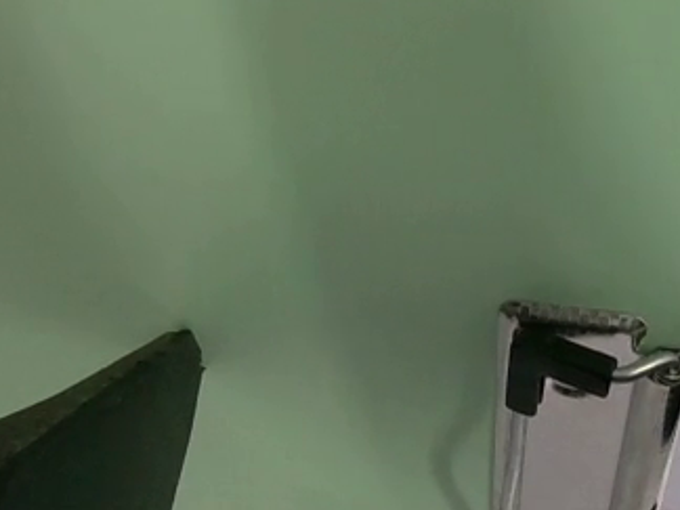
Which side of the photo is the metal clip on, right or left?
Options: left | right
right
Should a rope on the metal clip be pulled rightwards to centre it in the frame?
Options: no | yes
no
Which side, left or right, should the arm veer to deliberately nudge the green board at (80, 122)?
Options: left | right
left
